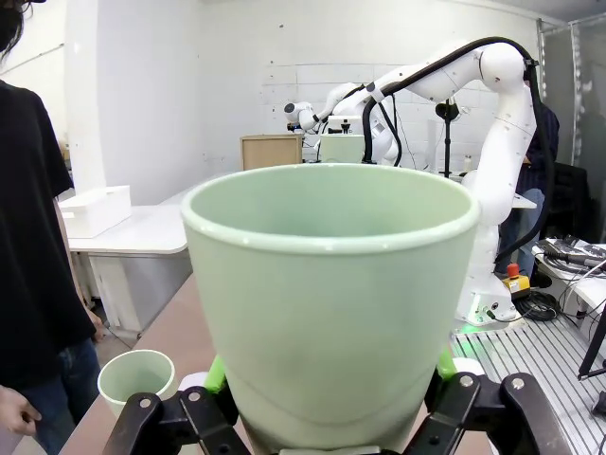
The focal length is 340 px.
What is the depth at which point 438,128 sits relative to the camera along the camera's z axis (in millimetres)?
3169

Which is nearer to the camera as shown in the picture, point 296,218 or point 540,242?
point 296,218

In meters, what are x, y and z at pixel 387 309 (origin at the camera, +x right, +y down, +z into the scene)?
(0.016, 0.014, 0.063)

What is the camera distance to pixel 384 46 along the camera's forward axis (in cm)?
320.6

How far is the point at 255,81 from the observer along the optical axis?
3.398 metres

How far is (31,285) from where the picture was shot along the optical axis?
52.0cm

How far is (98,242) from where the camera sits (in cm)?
120.8

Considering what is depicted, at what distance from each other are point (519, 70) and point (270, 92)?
318.9 cm

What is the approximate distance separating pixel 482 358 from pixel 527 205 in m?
1.525

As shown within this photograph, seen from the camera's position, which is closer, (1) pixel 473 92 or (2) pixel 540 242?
(2) pixel 540 242

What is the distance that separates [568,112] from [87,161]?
4.162m

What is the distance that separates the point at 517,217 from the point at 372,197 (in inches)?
87.99

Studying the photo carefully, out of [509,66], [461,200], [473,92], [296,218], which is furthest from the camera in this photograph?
[473,92]

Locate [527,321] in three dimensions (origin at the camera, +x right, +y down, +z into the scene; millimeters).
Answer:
(639, 250, 823)

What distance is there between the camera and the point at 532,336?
2.481 feet

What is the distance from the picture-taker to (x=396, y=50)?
3203 millimetres

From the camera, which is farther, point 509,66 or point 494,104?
point 494,104

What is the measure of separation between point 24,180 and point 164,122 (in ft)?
7.114

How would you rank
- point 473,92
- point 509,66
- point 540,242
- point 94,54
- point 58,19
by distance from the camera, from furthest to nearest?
1. point 473,92
2. point 58,19
3. point 94,54
4. point 540,242
5. point 509,66

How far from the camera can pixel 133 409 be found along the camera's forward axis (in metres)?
0.082

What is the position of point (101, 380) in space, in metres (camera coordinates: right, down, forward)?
(-0.216, 0.154, 0.296)

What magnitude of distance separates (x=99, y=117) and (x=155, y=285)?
49.48 inches

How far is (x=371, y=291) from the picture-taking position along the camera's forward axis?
0.060 metres
